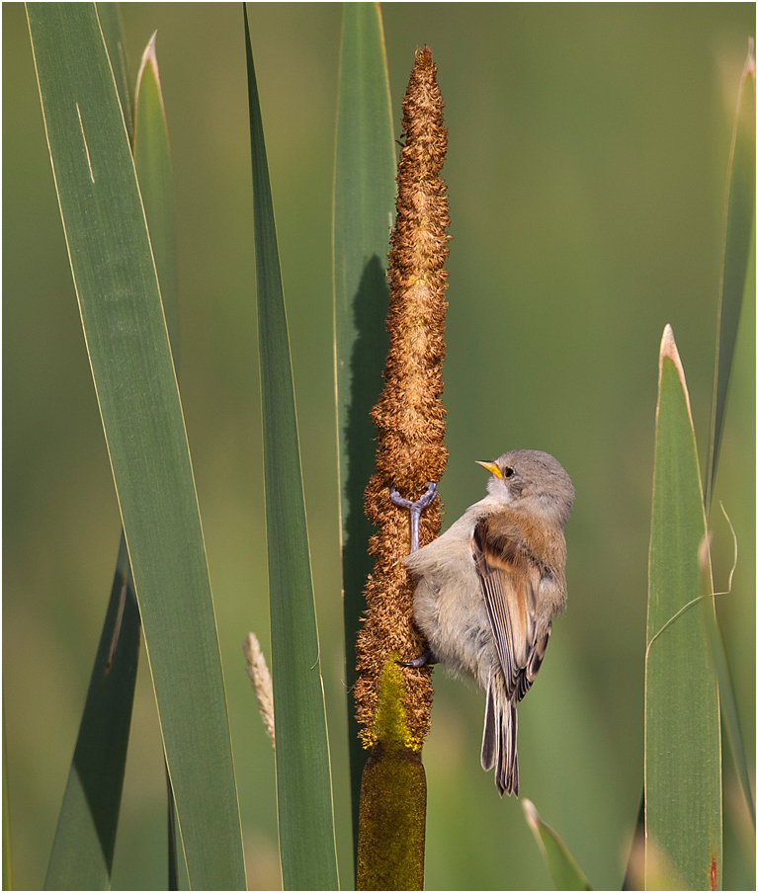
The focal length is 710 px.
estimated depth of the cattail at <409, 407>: 22 cm
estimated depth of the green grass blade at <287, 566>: 19 cm
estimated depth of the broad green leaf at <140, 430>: 18 cm
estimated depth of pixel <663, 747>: 20 cm
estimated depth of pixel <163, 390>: 18 cm
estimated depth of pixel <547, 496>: 30 cm
